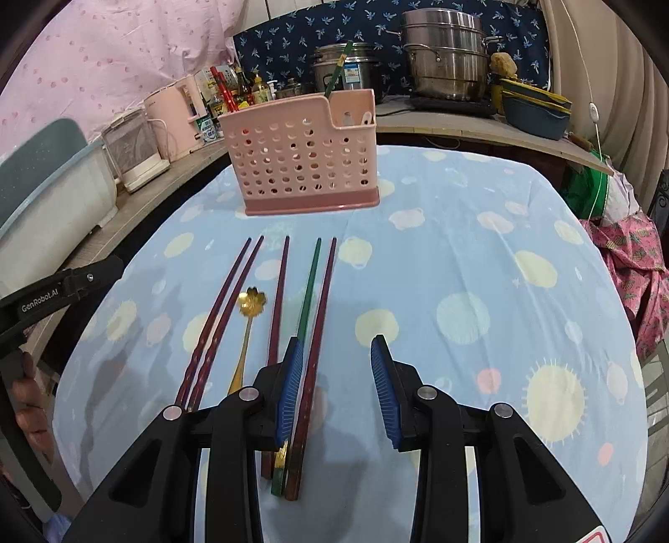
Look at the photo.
Input: I want to know how far the spot at (x=271, y=131) is from the camera. Answer in centimetres. Answer in JSON.
Output: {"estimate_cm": 25.3}
Input: How far does the spot at (x=528, y=335) lie from the point of view of this shot? Answer in centimetres. Answer in JSON.
Output: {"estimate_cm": 16.5}
Input: Where along the depth axis is the spot at (x=361, y=122), counting from the camera? Answer in centimetres. Answer in JSON.
Output: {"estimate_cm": 29.0}
Input: Tell me how far into the scene the spot at (x=550, y=267) sits, measured from the camera. Answer in centimetres. Answer in JSON.
Output: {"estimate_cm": 20.7}
Input: Camera-to-spot at (x=503, y=341) range? Answer in centimetres. Answer in JSON.
Output: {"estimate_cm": 16.8}
Input: What's the depth of the spot at (x=481, y=375) in this frame? Answer in centimetres. Answer in JSON.
Output: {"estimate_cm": 15.5}
Input: What's the z-distance of the spot at (x=160, y=267) from the camera? Answer in centimetres. Answer in JSON.
Output: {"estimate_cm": 29.9}
